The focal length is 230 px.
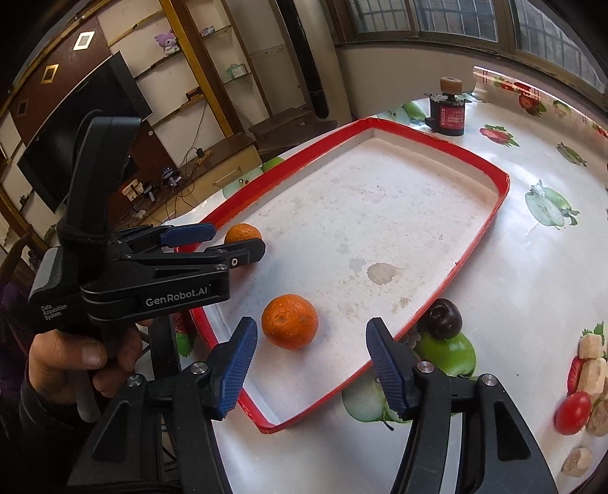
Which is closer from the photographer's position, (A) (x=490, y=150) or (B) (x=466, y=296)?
(B) (x=466, y=296)

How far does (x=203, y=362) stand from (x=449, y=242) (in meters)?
0.190

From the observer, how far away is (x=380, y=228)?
195mm

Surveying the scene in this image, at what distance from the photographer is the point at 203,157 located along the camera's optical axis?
1.574 meters

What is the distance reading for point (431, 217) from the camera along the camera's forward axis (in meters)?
0.188

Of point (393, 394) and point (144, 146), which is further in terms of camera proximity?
point (144, 146)

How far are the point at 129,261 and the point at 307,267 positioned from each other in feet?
0.438

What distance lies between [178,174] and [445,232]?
188.3 cm

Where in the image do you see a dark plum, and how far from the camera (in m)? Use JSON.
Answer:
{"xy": [441, 318], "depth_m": 0.119}

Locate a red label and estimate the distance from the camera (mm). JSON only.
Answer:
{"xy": [448, 114], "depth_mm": 243}

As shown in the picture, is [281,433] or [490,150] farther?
[490,150]

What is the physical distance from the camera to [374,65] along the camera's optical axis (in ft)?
4.075

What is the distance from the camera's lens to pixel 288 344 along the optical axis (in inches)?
5.42

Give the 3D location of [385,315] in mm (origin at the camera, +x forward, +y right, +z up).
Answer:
(153, 52, -37)

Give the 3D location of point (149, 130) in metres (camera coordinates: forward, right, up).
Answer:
(1.294, -1.262, 1.033)

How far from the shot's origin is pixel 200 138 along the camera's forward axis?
5.357 ft

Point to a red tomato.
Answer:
[573,412]

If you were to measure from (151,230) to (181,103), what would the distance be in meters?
1.908

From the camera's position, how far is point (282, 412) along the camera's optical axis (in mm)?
132

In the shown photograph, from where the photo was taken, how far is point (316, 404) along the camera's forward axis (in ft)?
0.352
